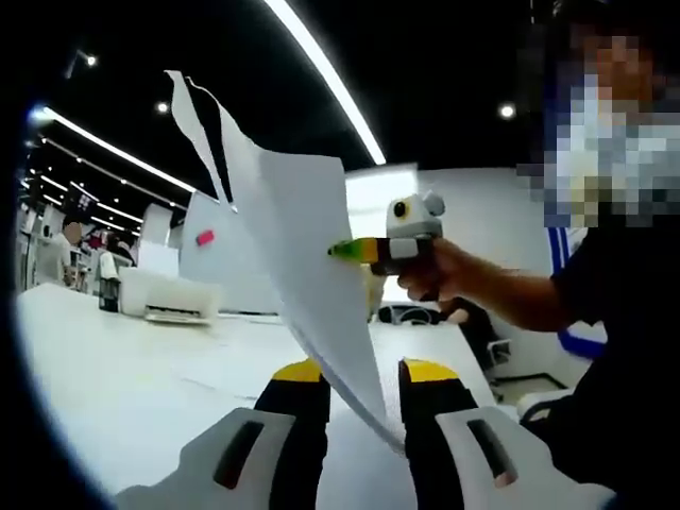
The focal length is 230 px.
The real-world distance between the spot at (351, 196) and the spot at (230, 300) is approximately 2.329m.
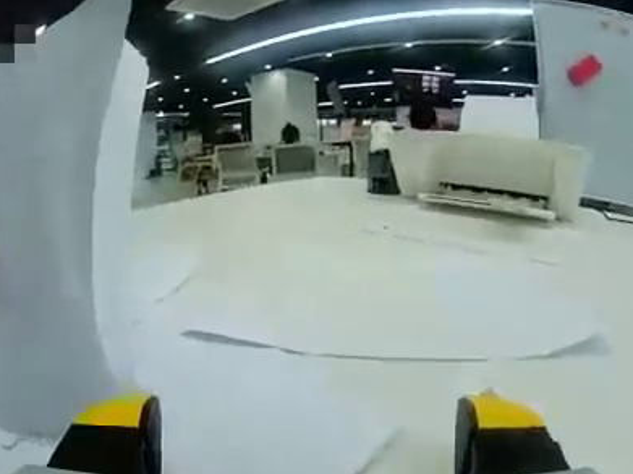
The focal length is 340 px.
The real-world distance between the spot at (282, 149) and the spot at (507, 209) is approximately 2.768m.
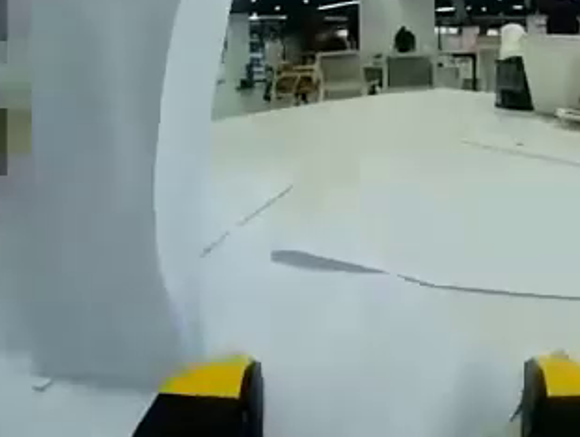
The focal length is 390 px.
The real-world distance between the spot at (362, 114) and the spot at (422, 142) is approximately 0.243m.
